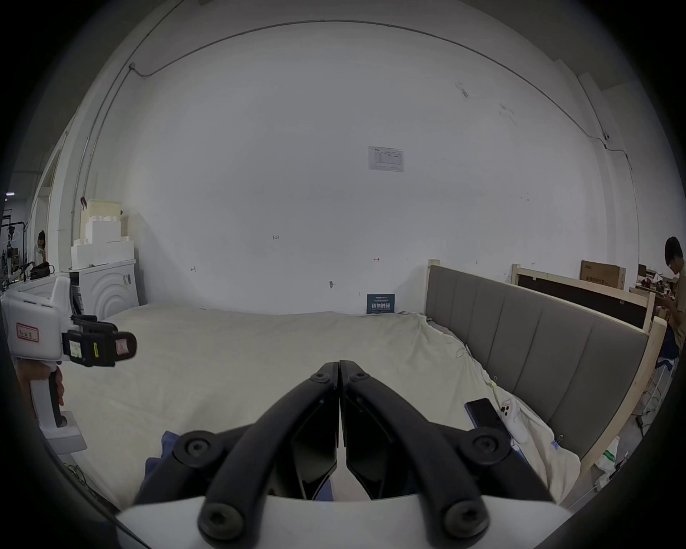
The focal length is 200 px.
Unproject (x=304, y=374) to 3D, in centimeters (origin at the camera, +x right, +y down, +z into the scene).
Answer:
(-12.5, 32.1, 60.2)

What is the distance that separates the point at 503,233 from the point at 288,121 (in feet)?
5.700

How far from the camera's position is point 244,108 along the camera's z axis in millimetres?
1014

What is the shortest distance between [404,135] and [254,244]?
1.207 metres

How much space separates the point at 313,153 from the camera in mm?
1104

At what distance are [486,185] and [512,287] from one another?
1094mm

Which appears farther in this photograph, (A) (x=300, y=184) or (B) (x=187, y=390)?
(A) (x=300, y=184)

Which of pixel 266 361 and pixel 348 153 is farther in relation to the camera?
pixel 348 153

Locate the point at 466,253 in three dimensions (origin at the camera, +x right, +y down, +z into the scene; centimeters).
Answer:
(85.2, -14.6, 123.3)

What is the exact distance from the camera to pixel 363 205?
1.169m

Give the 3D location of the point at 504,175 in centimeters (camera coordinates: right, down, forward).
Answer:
(127.3, -78.8, 113.9)

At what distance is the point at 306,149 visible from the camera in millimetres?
1098

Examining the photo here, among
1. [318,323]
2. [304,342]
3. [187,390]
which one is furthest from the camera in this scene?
[318,323]

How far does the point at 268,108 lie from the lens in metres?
1.027

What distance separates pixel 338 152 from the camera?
3.636 ft

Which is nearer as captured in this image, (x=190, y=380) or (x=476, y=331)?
(x=190, y=380)

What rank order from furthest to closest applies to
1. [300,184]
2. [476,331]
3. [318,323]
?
[300,184], [318,323], [476,331]

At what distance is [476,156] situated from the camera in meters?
1.120

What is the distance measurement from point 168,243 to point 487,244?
236.4 centimetres

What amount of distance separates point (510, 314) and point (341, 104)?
1.480m

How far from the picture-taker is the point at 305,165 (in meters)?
1.115

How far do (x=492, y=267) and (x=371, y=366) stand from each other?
124.0 centimetres

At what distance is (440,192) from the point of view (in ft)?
3.825
